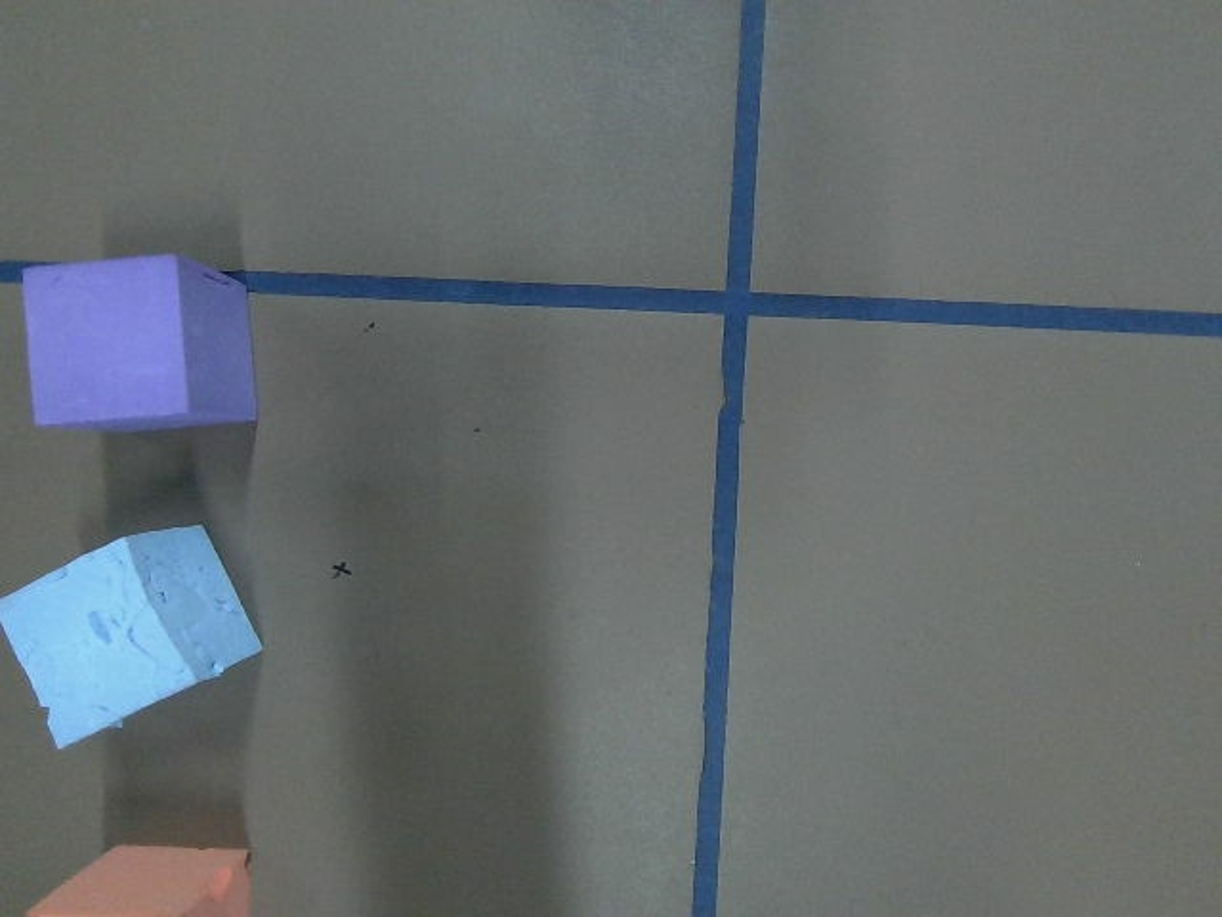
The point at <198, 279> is 0.04 m above the work surface.
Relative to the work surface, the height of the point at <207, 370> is 0.04 m.
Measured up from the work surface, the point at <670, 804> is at 0.00 m.
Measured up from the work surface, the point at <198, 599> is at 0.03 m.
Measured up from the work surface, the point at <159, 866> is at 0.02 m.
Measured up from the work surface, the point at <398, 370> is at 0.00 m.
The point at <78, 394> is 0.06 m above the work surface.
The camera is 0.38 m above the work surface.
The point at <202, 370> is 0.05 m above the work surface.
